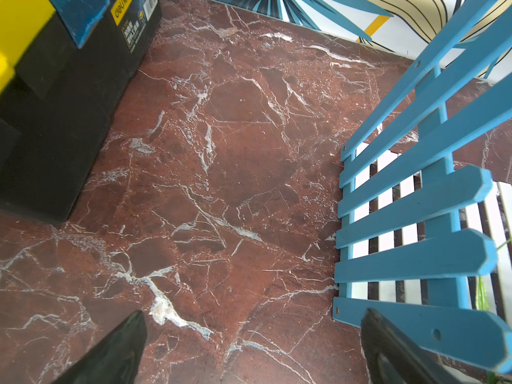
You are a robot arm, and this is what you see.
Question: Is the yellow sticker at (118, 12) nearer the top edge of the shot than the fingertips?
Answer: yes

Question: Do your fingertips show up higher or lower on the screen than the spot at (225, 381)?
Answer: higher

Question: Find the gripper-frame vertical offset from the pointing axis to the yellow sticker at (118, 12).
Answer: up: 14.8 centimeters

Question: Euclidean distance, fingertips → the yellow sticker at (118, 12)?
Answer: 32.1 centimeters

